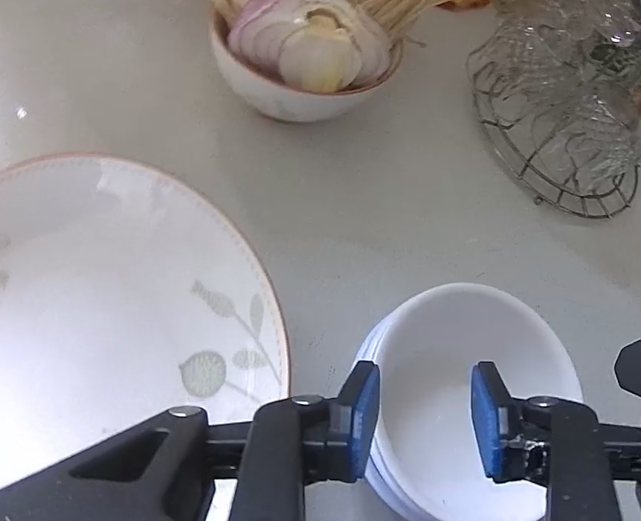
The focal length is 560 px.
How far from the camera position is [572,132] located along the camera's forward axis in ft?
1.104

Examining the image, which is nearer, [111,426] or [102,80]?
[111,426]

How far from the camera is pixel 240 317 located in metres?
0.254

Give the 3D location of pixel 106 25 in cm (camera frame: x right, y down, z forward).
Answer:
(-15.7, -16.0, 34.9)

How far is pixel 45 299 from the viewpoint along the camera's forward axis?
0.250m

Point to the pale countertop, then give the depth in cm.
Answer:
(354, 196), 34.8 cm

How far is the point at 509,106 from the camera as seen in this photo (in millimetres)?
404

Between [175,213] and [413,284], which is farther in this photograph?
[413,284]

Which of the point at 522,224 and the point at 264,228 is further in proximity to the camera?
the point at 522,224

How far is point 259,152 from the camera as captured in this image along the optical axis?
0.341 meters

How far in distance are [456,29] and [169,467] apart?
46.2 centimetres

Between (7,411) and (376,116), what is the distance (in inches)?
11.72

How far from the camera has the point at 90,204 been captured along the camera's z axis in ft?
0.836

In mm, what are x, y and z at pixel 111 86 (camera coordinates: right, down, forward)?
(-138, -108, 331)

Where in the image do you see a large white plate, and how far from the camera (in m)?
(79, 315), 0.254 m

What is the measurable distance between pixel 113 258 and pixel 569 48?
0.303m

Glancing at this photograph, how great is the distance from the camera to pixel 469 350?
0.918 feet

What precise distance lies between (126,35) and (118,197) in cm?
16.0

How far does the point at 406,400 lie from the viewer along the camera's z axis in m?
0.278
